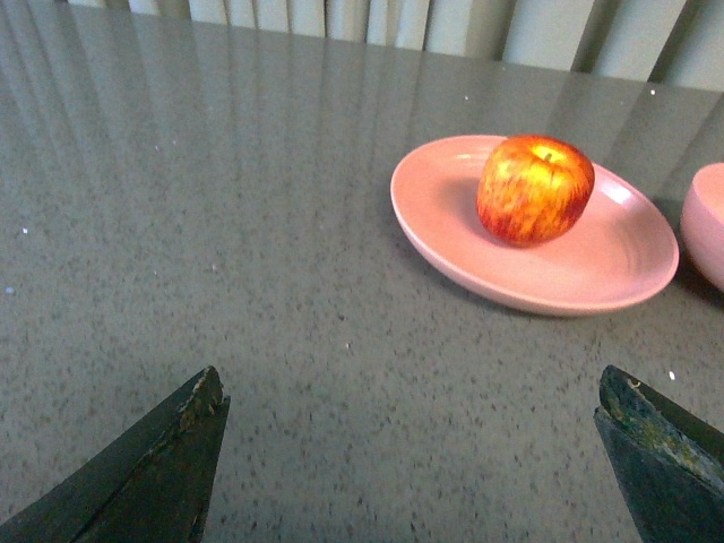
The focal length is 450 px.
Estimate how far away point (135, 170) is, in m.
0.355
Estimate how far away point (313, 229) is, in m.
0.319
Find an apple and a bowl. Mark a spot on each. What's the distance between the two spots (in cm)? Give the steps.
Apple: at (534, 188), depth: about 27.0 cm
Bowl: at (707, 221), depth: about 27.7 cm
Difference in the image plane: about 11.3 cm
Depth difference = 27.7 - 27.0 = 0.7 cm
Straight-line distance = sqrt(difference in the image plane^2 + depth difference^2) = sqrt(11.3^2 + 0.7^2) = 11.3 cm
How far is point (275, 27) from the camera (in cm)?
64.5
